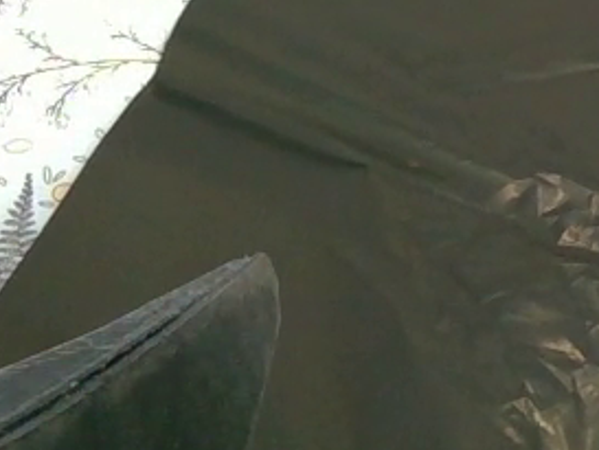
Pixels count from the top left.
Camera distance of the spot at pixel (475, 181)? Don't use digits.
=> Four hundred three millimetres.
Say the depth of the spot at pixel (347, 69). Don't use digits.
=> Four hundred seventeen millimetres.
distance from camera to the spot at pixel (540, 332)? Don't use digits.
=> Three hundred eighty-six millimetres.
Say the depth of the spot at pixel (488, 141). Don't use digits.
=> Four hundred eight millimetres.
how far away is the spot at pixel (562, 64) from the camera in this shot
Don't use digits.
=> Four hundred eighteen millimetres.
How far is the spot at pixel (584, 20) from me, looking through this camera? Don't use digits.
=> Four hundred twenty-five millimetres.
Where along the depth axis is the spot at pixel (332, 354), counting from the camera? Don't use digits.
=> Three hundred eighty-five millimetres.
